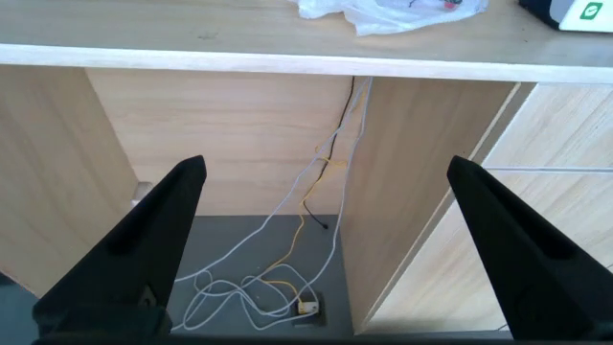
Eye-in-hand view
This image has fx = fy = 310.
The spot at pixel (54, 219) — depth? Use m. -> 0.713 m or so.
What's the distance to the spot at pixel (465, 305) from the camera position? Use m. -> Its depth is about 0.803 m.
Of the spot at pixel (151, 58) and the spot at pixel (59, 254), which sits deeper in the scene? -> The spot at pixel (59, 254) is deeper.
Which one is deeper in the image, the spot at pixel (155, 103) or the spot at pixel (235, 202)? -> I'd go with the spot at pixel (235, 202).
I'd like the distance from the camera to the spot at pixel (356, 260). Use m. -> The camera is 0.998 m from the spot at pixel (356, 260).
